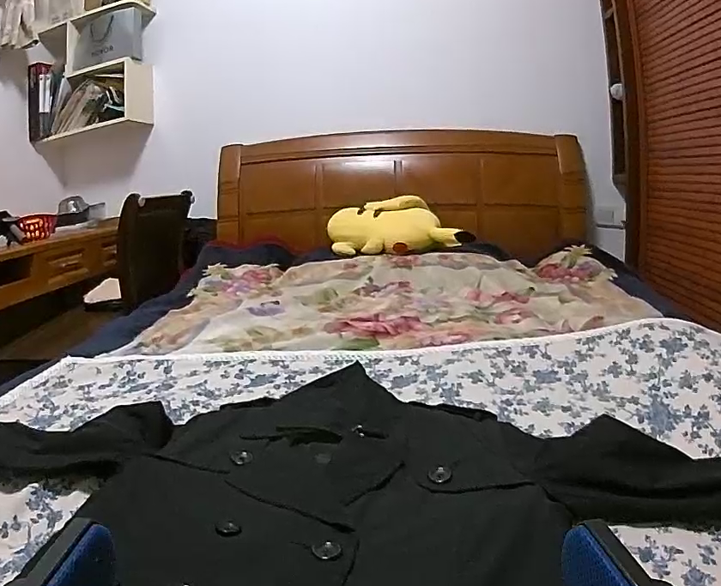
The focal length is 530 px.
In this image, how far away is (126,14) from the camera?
1.89 meters

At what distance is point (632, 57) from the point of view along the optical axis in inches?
59.27

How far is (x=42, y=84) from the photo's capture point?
1912mm

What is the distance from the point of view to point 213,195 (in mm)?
2231

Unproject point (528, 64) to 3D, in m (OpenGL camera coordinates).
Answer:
(0.675, 0.947, -1.955)

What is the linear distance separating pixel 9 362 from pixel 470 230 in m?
1.68

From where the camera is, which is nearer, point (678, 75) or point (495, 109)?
point (678, 75)

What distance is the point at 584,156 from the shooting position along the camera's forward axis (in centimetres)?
200.1

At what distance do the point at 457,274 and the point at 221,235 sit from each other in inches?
40.15

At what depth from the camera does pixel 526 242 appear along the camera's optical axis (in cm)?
198.3

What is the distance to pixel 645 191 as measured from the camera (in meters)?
1.51

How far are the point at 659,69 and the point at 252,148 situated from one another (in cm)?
156.7

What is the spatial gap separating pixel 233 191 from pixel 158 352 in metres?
1.18

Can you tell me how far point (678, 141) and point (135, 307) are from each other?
5.363 feet

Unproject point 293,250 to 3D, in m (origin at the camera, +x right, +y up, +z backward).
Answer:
(-0.257, 0.164, -2.032)

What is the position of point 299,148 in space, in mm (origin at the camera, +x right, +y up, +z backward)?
(-245, 591, -2105)

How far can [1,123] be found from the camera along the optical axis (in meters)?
1.78

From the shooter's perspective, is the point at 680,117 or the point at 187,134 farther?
the point at 187,134

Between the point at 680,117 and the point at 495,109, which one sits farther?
the point at 495,109

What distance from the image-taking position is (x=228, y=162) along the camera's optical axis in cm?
215.2

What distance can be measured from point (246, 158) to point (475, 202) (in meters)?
0.94
